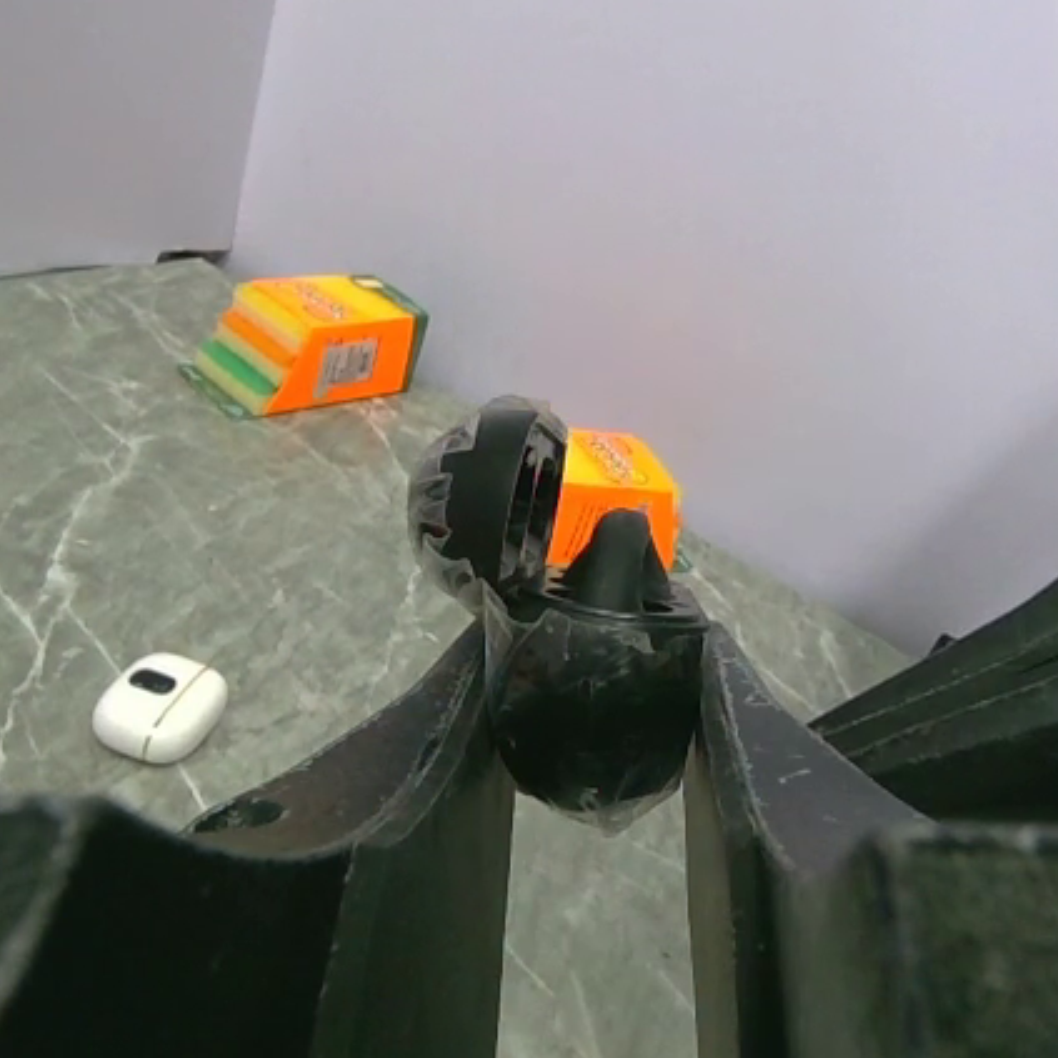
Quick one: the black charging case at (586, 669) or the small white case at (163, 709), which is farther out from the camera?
small white case
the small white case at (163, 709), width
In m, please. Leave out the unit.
0.044
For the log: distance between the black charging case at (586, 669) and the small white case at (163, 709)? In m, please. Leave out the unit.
0.375
